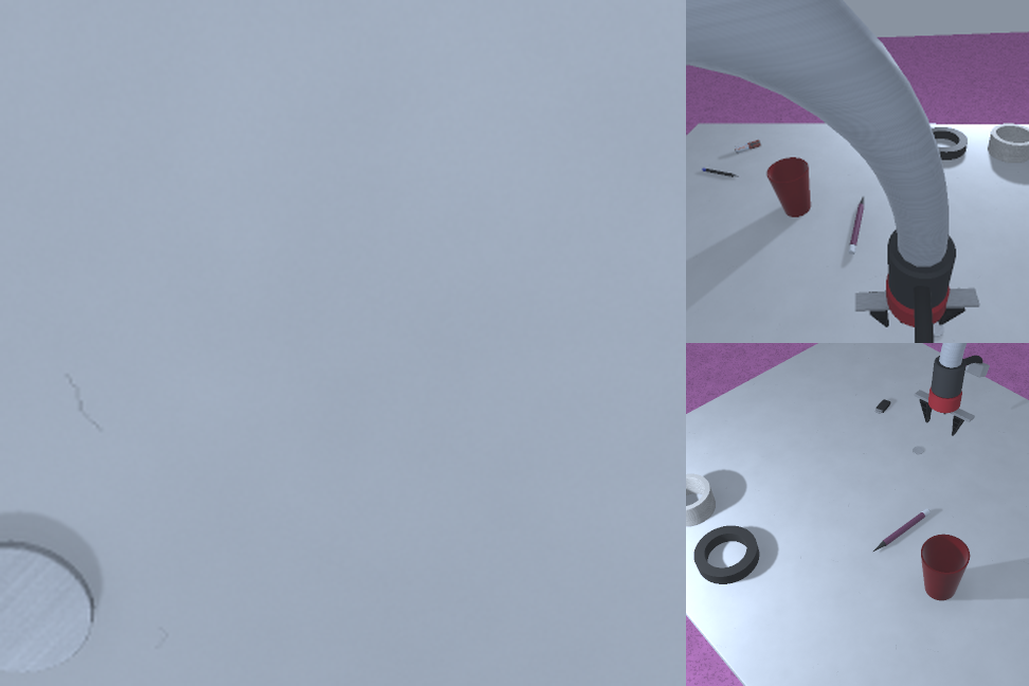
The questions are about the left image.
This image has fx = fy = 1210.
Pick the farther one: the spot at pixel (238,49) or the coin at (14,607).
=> It's the coin at (14,607).
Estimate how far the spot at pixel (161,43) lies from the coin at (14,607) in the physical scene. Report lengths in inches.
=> Estimated: 3in.
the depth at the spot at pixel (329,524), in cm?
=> It's roughly 18cm from the lens.
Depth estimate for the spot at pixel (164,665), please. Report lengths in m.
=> It's 0.19m away.
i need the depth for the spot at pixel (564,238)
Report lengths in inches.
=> Estimated at 6in.
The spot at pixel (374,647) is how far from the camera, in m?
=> The camera is 0.19m from the spot at pixel (374,647).
